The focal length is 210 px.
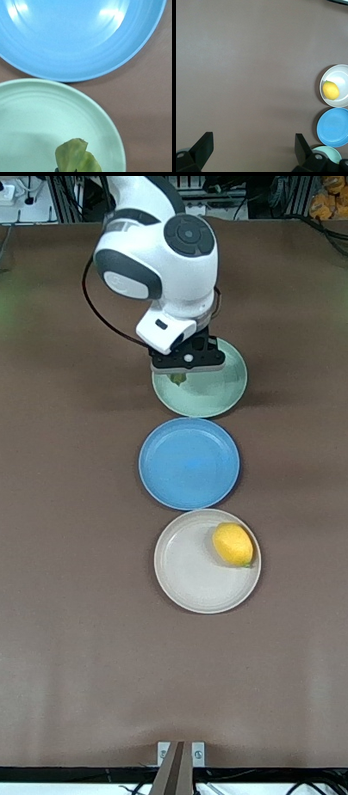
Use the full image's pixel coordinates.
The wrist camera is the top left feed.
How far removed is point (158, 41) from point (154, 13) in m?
0.035

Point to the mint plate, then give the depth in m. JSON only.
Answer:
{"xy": [4, 134], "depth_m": 0.225}

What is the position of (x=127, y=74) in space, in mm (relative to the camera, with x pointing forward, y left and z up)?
(238, -46, 13)

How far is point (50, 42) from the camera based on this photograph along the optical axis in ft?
0.731

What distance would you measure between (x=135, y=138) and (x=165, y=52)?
10.4cm

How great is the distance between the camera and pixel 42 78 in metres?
0.209

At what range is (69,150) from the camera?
145 millimetres

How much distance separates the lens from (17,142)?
22.8cm

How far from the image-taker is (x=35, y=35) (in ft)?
0.726

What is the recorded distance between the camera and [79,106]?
0.719 feet

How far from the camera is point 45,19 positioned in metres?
0.222

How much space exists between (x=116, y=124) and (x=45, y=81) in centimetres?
9.7

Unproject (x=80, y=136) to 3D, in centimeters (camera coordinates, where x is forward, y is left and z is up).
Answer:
(22.6, 0.6, -5.6)

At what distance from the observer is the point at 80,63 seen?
0.222 metres

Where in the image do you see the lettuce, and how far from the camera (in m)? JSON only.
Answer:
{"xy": [77, 169], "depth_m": 0.147}

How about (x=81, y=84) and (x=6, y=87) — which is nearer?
(x=6, y=87)

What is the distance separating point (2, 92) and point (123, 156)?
142mm

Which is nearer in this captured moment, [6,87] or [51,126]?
[6,87]
